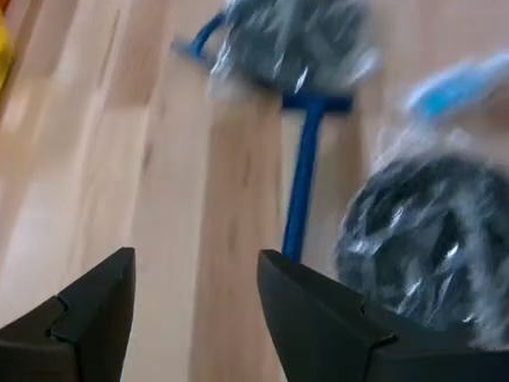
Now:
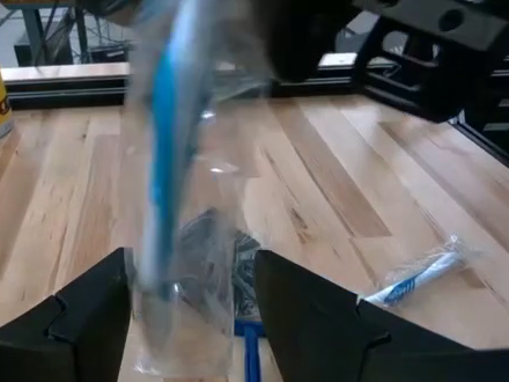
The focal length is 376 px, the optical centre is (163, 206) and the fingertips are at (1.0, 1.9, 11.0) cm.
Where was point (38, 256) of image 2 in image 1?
[91, 45]
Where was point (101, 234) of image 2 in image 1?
[156, 14]
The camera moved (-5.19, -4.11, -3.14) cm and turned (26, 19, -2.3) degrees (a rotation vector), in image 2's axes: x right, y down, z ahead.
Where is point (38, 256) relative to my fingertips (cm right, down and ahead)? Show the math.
In image 1: (91, 45)
Lens distortion: small
Without the rotation = (91, 45) rotated by (-26, -19, 2.3) degrees = (-37, 213)
Shift in x = -37 - 38 = -75 px
Pixels from centre = -37 - 163 = -200 px
Depth = (focal length · move right - pixels from centre · move ahead) / shift = (376 · (-5.19) - (-200) · (-3.14)) / (-75) = (-1951.44 - 628) / (-75) = -2579.44 / (-75) = 34.4 cm
Right of the camera = (x - centre x) · depth / focal length = (38 - 163) · 34.4 / 376 = -11.4 cm
Down from the camera = (y - centre y) · depth / focal length = (256 - 206) · 34.4 / 376 = 4.6 cm
From the fingertips = (right, down, depth) - fingertips = (-11.4, 4.6, 34.4) - (1.0, 1.9, 11.0) = (-12.4, 2.7, 23.4) cm
Between the fingers? no
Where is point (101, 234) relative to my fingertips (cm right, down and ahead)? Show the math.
In image 1: (156, 14)
Lens distortion: small
Without the rotation = (156, 14) rotated by (-26, -19, 2.3) degrees = (36, 193)
Shift in x = 36 - 101 = -65 px
Pixels from centre = 36 - 163 = -127 px
Depth = (focal length · move right - pixels from centre · move ahead) / shift = (376 · (-5.19) - (-127) · (-3.14)) / (-65) = (-1951.44 - 398.78) / (-65) = -2350.22 / (-65) = 36.2 cm
Right of the camera = (x - centre x) · depth / focal length = (101 - 163) · 36.2 / 376 = -6.0 cm
Down from the camera = (y - centre y) · depth / focal length = (234 - 206) · 36.2 / 376 = 2.7 cm
From the fingertips = (right, down, depth) - fingertips = (-6.0, 2.7, 36.2) - (1.0, 1.9, 11.0) = (-7.0, 0.8, 25.2) cm
Between the fingers? no
